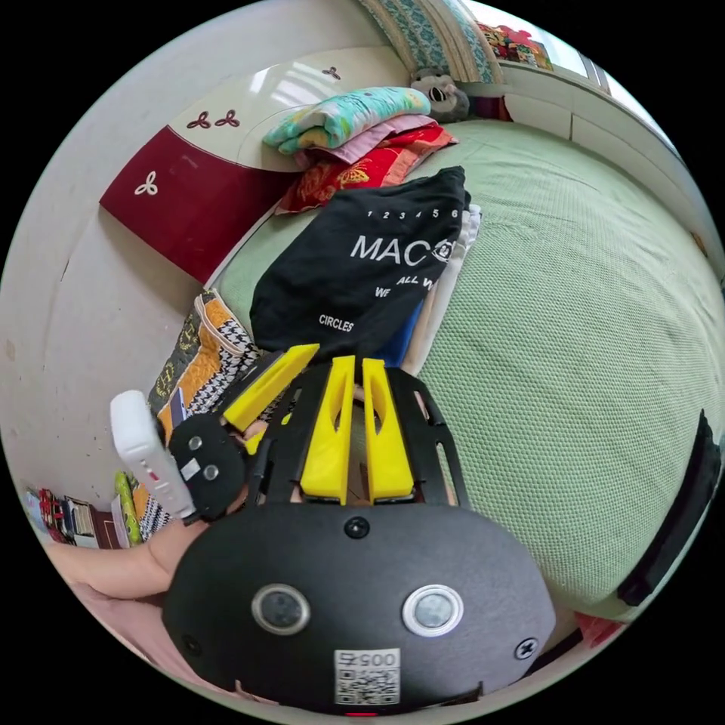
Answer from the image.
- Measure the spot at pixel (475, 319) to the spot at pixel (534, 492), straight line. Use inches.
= 9.7
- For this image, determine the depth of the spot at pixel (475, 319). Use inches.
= 10.8
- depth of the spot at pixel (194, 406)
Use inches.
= 17.5
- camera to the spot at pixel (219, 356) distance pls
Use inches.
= 18.0
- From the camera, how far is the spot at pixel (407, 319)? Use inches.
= 9.8
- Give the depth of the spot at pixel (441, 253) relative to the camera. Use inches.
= 9.2
